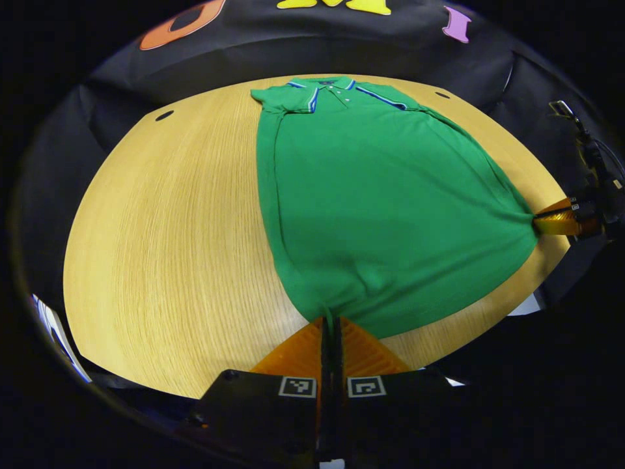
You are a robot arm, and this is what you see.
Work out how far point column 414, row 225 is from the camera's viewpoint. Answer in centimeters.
about 17.8 centimetres
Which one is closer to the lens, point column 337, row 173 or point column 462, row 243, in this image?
point column 462, row 243
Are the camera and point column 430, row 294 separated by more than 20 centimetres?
no
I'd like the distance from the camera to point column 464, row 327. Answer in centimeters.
about 13.2 centimetres
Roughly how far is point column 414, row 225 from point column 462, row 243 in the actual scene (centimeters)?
about 5.7 centimetres
